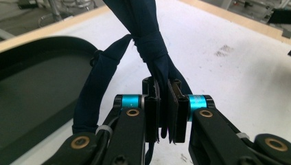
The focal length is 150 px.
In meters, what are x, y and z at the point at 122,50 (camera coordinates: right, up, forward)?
(-0.014, 0.019, 0.090)

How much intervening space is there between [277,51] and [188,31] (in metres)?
0.202

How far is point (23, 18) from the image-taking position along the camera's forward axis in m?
1.543

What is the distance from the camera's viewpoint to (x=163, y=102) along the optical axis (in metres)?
0.094

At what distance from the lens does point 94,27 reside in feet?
1.128

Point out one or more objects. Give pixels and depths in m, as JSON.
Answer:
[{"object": "knotted dark blue cloth", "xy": [151, 51], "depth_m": 0.087}]

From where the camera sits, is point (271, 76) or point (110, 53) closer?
point (110, 53)

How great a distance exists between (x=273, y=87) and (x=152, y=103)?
0.286m

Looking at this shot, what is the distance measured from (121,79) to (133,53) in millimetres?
72

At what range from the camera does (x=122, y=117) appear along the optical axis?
0.067m

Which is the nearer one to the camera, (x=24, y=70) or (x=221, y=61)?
(x=24, y=70)

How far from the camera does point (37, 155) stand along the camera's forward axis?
0.560ft

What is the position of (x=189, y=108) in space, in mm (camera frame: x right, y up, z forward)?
(24, -14, 81)

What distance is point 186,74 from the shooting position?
0.268m

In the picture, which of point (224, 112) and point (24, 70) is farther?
point (24, 70)

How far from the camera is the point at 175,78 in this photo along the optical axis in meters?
0.103

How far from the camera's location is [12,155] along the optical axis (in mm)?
157

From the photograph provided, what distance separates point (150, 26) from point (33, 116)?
207 millimetres
